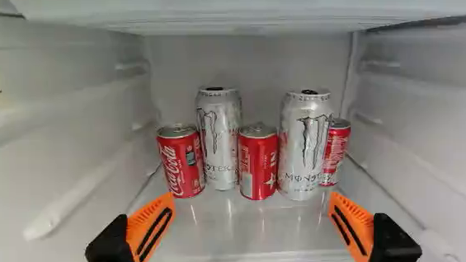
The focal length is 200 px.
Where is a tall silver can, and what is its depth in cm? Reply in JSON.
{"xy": [218, 104], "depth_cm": 25.3}
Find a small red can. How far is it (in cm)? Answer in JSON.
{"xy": [339, 131], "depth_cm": 27.9}
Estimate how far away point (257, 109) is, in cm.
38.6
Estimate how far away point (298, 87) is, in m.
0.372
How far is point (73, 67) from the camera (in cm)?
19.0
